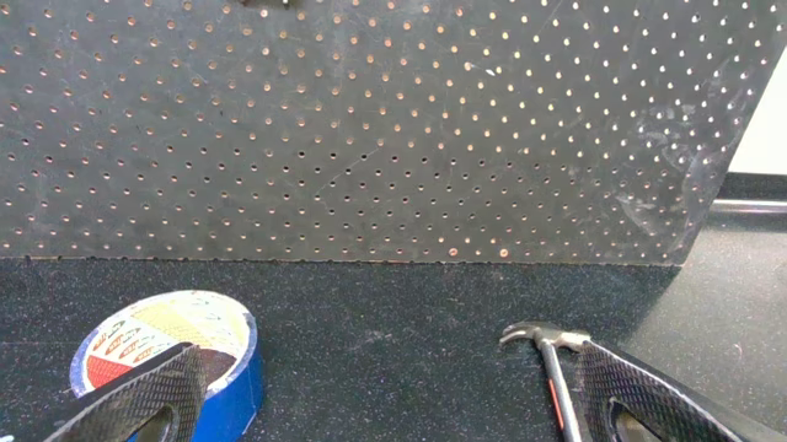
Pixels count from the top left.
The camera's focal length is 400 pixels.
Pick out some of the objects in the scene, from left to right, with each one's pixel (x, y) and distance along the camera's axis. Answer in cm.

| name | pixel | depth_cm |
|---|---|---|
| blue tape roll | [218, 323] | 25.9 |
| claw hammer | [546, 337] | 30.5 |

